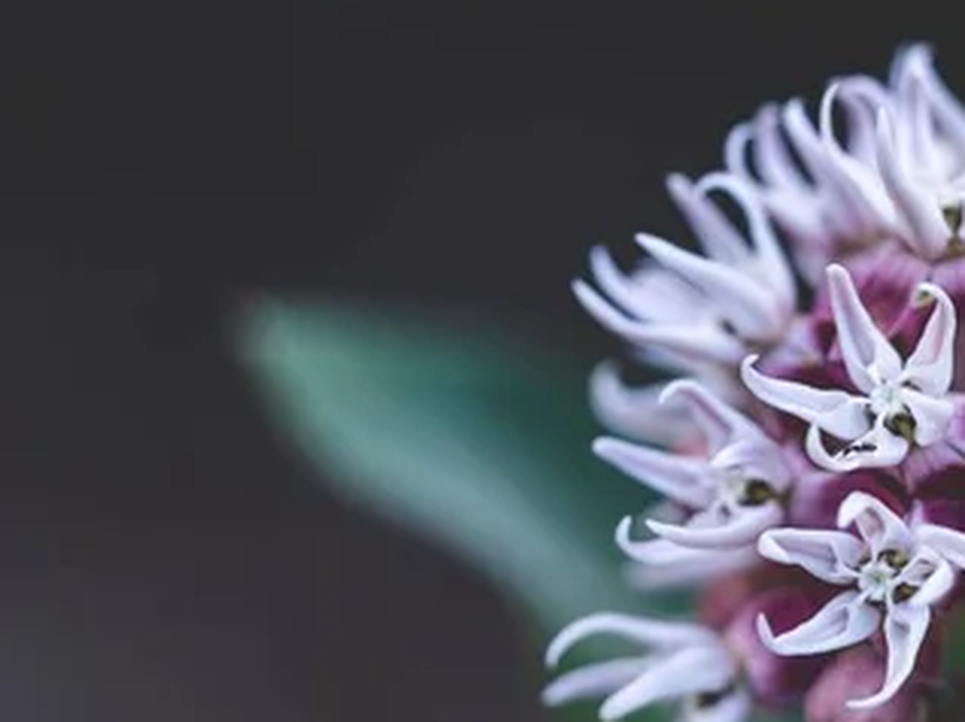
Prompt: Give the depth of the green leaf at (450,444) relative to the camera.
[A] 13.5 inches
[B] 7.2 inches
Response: A

